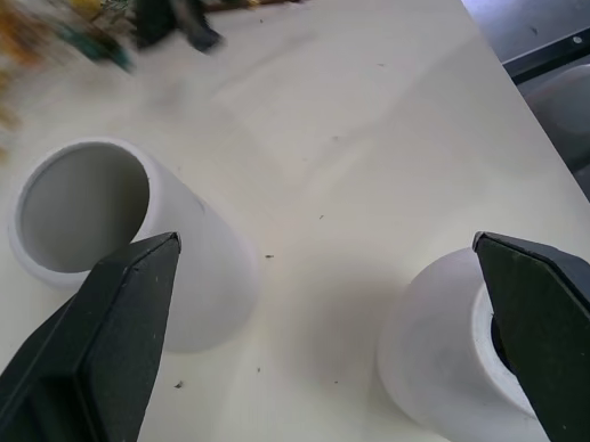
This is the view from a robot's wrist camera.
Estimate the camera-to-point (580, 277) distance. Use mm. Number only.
75
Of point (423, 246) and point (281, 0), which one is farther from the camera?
point (281, 0)
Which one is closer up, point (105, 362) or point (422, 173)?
point (105, 362)
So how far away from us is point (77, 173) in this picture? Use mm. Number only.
170
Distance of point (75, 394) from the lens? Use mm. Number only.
60
